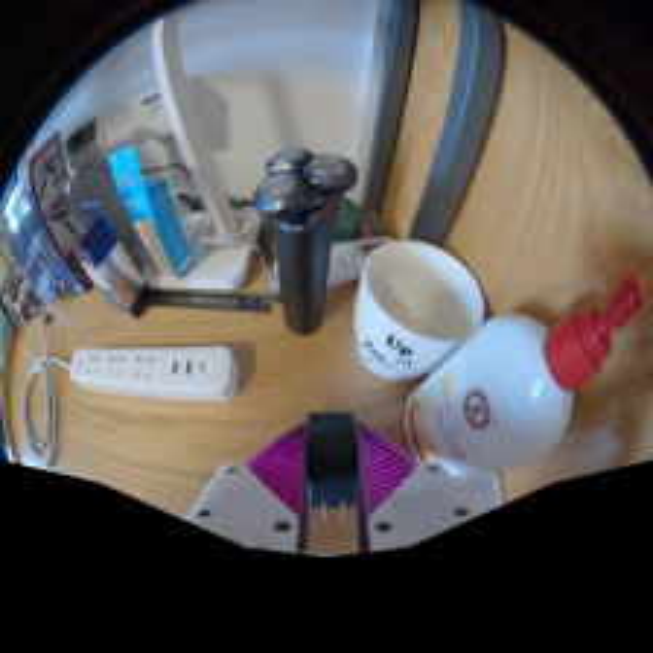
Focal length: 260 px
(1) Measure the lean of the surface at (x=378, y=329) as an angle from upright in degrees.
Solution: approximately 1°
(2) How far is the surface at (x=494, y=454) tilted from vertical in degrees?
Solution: approximately 1°
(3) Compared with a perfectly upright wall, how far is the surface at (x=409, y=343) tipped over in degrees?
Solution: approximately 4°
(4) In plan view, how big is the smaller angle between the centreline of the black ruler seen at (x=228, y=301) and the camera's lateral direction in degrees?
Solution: approximately 3°
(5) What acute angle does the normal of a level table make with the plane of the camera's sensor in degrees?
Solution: approximately 58°
